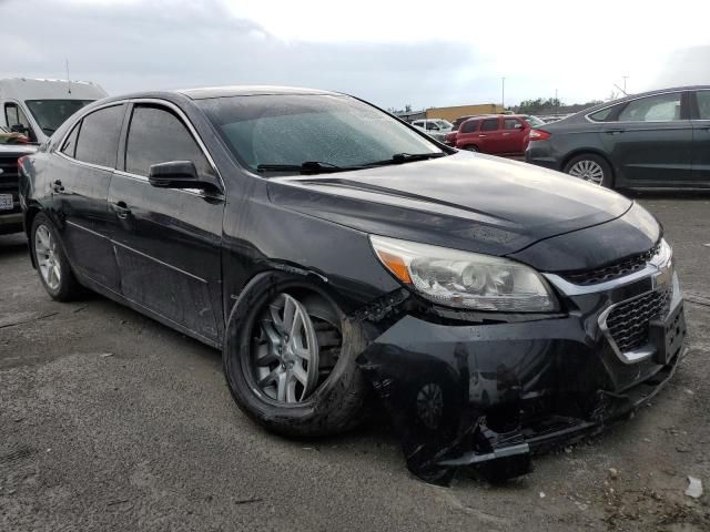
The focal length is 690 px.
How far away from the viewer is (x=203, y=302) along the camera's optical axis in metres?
3.46

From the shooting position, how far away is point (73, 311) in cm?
509

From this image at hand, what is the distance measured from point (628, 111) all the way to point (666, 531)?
8313mm

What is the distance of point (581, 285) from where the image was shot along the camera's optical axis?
250 cm

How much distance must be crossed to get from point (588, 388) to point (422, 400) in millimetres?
599

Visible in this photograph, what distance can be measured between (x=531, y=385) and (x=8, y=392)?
2740 mm

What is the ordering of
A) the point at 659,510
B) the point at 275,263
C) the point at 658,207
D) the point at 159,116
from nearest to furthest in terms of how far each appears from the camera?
the point at 659,510
the point at 275,263
the point at 159,116
the point at 658,207

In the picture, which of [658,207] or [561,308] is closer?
[561,308]

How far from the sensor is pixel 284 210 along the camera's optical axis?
2.99 metres

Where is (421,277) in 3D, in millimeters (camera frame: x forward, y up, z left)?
(2510, -42, -240)

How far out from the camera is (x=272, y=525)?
7.77ft

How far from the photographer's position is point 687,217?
7996 millimetres

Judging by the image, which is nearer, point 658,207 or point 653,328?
point 653,328

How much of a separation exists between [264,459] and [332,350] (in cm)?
52

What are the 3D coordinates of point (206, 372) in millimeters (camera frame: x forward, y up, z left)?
(3771, -586, 811)

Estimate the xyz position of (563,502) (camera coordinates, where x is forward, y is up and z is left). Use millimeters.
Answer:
(2420, -832, -730)

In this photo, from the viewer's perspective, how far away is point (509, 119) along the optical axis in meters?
23.2

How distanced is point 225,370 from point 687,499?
1.90 m

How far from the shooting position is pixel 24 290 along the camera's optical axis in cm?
588

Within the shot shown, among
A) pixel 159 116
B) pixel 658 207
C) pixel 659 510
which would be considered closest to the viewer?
pixel 659 510

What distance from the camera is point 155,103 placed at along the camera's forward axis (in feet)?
13.2

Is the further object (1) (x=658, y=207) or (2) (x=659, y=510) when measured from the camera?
(1) (x=658, y=207)

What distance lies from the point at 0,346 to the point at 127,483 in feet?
7.32
